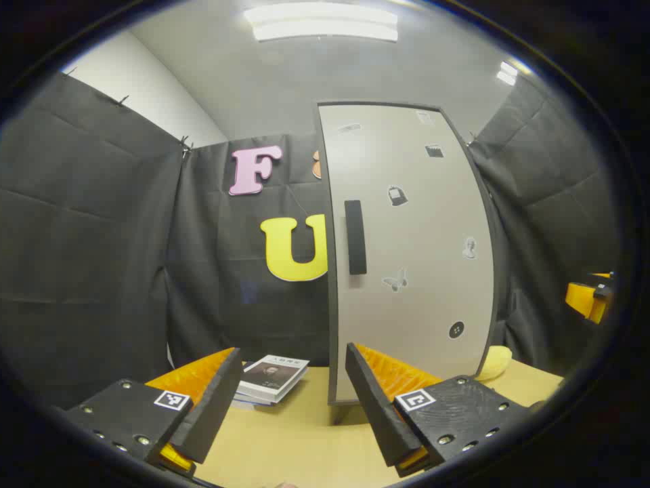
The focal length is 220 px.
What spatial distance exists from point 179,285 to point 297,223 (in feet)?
2.230

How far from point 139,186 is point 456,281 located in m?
1.272

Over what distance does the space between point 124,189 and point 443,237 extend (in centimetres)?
118.4

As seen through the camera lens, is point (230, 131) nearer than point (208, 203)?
No

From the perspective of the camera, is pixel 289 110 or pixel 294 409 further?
pixel 289 110

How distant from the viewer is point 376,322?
0.392 meters

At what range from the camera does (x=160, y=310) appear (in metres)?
0.747

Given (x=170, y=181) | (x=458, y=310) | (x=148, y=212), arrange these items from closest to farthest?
(x=458, y=310) → (x=148, y=212) → (x=170, y=181)

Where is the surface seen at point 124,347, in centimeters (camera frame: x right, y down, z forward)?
(-77.8, 48.2, 48.1)

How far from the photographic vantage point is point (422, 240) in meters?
0.412

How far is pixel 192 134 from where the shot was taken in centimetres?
162.9

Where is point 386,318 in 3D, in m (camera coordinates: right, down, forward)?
(0.125, 0.164, 0.392)

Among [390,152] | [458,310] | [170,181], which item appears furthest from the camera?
[170,181]

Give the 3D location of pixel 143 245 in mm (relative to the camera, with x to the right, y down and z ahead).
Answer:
(-817, 2, 731)

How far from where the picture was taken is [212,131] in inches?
81.10

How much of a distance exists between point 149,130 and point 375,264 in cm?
134.7

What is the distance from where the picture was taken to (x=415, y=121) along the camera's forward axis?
470 mm

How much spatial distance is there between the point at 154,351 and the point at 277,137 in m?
1.497

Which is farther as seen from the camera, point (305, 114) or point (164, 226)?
point (305, 114)

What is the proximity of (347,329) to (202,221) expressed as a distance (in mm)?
932

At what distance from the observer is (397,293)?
0.398 metres

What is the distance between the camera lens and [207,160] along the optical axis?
106.2cm

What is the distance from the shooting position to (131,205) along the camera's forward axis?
0.667 metres
